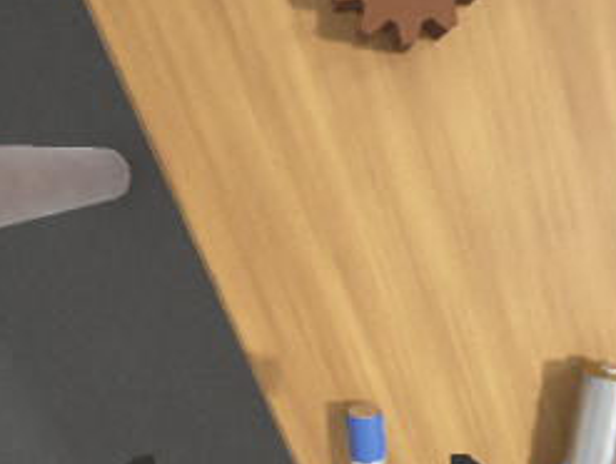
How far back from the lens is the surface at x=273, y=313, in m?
0.155
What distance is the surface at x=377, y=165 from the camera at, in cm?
15.0
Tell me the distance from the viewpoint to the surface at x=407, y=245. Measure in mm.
153
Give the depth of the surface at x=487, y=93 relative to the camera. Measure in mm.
148
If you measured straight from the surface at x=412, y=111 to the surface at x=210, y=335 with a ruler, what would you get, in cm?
96.3
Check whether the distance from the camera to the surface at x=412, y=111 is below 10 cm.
No
